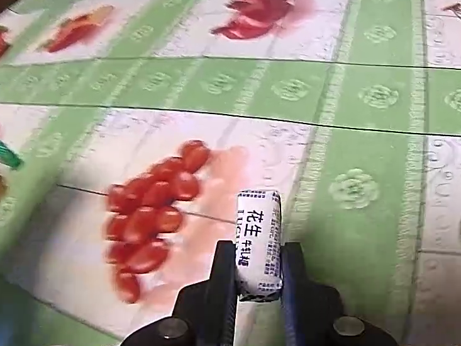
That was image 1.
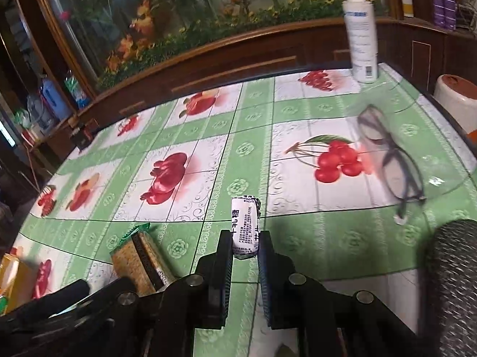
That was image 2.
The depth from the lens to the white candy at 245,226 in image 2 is 11.3 centimeters.
